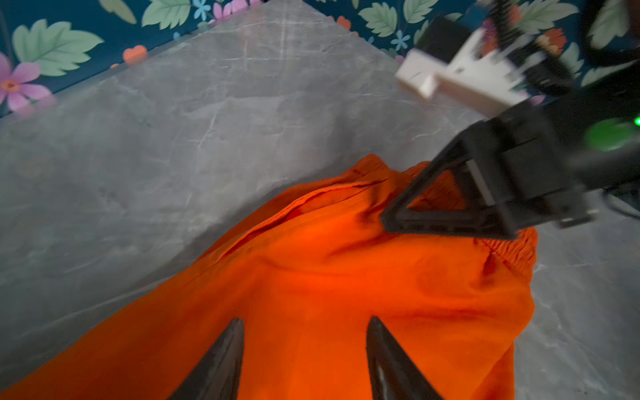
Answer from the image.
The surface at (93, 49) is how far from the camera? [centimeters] Roughly 27.2 cm from the viewpoint.
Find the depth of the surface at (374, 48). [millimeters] 405 mm from the camera.
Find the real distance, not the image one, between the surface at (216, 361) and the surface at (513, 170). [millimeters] My estimate is 158 mm.
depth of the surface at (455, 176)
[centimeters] The camera is 15.2 cm from the surface at (455, 176).
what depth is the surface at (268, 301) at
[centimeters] Looks like 17.2 cm.
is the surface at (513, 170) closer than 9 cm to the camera No
